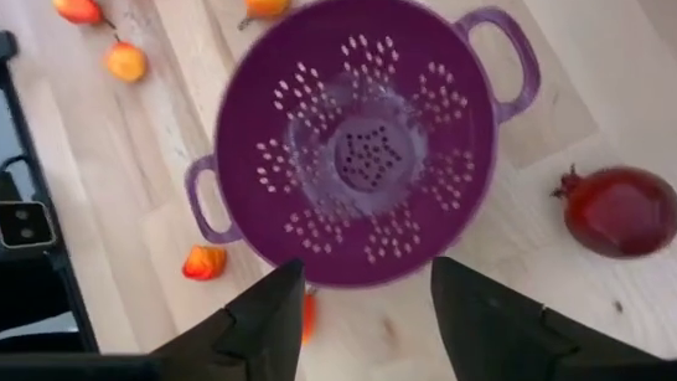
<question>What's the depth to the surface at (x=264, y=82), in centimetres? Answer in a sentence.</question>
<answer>The distance between the lens and the surface at (x=264, y=82) is 24.0 cm.</answer>
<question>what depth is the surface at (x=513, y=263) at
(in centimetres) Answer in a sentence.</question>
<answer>Along the camera's viewing axis, the surface at (x=513, y=263) is 24.5 cm out.</answer>
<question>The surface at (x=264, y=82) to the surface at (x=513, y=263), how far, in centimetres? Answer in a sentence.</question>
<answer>A string stretched from the surface at (x=264, y=82) to the surface at (x=513, y=263) would measure 18.6 cm.</answer>
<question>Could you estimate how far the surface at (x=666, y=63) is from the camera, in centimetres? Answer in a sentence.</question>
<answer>The camera is separated from the surface at (x=666, y=63) by 22.4 cm.</answer>
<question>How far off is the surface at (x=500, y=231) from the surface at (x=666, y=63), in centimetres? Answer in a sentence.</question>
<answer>Measured point to point, the surface at (x=666, y=63) and the surface at (x=500, y=231) are 12.5 cm apart.</answer>
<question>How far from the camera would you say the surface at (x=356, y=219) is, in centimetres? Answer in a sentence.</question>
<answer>Looking through the camera, the surface at (x=356, y=219) is about 25.7 cm away.</answer>
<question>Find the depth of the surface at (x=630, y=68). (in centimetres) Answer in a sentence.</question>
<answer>The z-distance from the camera to the surface at (x=630, y=68) is 22.9 cm.</answer>
